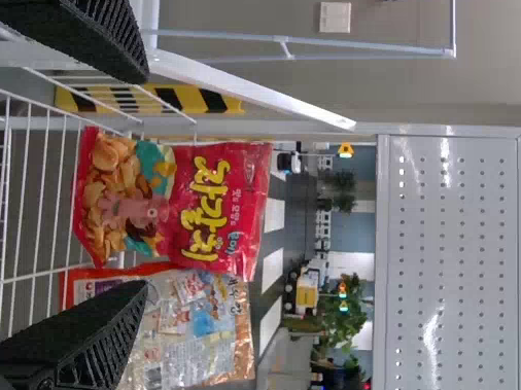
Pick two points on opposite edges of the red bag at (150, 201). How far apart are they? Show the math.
Physical span ≈ 21.4 cm
Endpoints: (75, 195), (263, 212)
Span in pixels = √((263 − 75)² + (212 − 195)²) = 189 px
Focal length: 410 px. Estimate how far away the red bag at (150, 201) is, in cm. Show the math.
Depth = focal length × physical span ÷ span in pixels = 410 × 21.4 ÷ 189 = 46.4 cm
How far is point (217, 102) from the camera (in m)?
1.577
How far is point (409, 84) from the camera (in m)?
1.531
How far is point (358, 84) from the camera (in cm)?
155.0
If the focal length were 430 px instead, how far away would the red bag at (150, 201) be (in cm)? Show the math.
Depth = focal length × physical span ÷ span in pixels = 430 × 21.4 ÷ 189 = 48.7 cm
